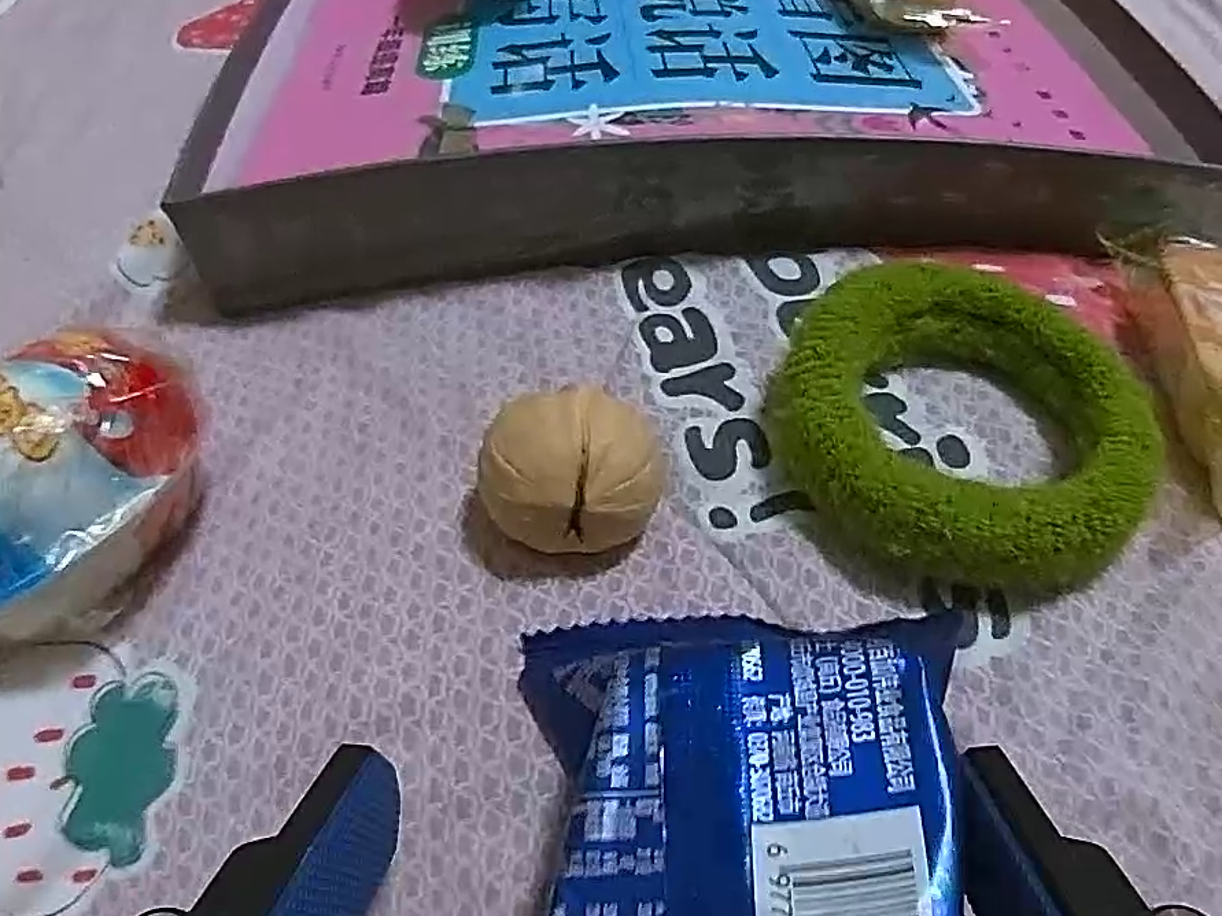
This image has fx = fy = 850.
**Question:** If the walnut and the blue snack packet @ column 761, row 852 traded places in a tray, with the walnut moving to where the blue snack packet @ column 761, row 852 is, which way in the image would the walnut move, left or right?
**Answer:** right

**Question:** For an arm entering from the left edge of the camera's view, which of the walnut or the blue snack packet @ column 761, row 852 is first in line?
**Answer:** the walnut

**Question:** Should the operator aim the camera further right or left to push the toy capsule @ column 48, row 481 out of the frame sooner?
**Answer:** right

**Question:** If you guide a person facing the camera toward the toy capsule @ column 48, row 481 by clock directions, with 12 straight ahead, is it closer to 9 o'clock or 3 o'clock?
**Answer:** 3 o'clock

